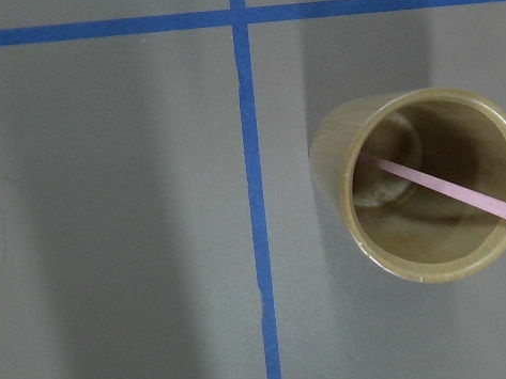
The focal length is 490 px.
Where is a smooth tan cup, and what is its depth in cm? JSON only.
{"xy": [451, 135], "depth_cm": 26.5}
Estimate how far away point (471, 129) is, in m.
0.23
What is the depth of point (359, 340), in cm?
34.6
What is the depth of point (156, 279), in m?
0.33
